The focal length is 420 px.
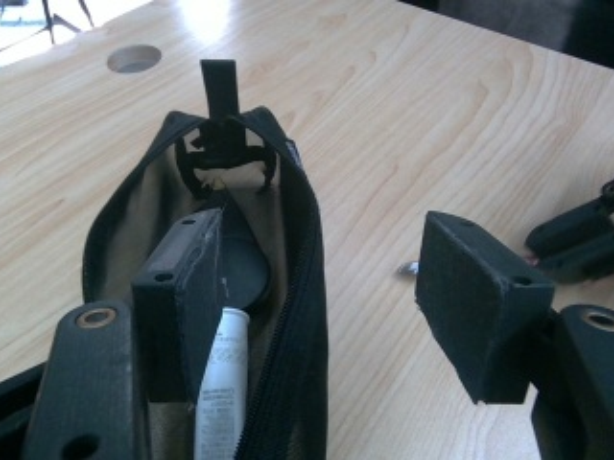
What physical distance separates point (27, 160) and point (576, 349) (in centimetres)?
33.7

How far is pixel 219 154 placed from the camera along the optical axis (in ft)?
0.808

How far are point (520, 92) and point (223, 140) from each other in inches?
10.06

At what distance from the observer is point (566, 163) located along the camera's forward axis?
297 mm

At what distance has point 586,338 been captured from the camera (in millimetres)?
65

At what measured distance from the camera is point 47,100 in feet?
1.091

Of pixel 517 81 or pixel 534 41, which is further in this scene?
pixel 534 41

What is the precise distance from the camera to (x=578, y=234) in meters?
0.223

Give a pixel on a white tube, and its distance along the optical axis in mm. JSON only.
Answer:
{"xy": [223, 382], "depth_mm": 177}

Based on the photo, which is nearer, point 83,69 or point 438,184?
point 438,184

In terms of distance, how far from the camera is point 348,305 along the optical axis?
22.4cm

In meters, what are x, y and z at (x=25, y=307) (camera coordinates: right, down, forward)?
(-0.153, 0.042, 0.217)

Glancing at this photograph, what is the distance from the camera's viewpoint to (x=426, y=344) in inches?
8.34

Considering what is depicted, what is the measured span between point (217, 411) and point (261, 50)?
0.323m

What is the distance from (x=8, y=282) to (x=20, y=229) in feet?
0.132

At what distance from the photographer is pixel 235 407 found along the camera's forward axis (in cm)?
17.3

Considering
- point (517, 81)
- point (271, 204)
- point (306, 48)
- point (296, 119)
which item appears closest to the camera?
point (271, 204)

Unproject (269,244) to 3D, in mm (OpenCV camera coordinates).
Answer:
(-22, 8, 243)
